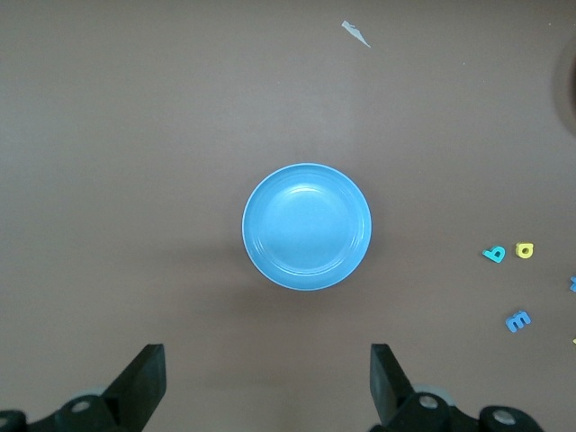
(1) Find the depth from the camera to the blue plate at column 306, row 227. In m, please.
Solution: Around 0.55 metres.
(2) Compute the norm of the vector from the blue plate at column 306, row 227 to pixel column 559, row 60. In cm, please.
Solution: Around 46 centimetres.
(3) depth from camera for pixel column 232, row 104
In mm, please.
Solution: Around 530 millimetres.
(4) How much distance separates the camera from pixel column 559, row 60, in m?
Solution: Around 0.53 metres.
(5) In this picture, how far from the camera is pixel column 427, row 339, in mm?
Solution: Around 586 millimetres.
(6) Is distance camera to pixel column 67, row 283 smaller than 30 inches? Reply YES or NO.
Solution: YES.
